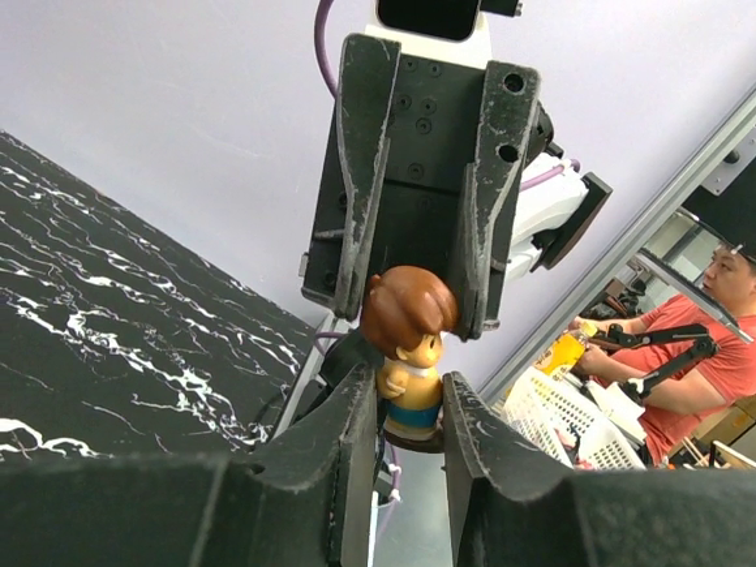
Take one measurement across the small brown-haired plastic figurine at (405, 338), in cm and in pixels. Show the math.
Actual size ≈ 4.5 cm
Endpoints: (388, 432), (418, 268)
Size in pixels = √((418 - 388)² + (432 - 268)²) = 167 px
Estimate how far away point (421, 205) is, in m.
0.201
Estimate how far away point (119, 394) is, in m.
0.433
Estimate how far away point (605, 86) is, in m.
0.689
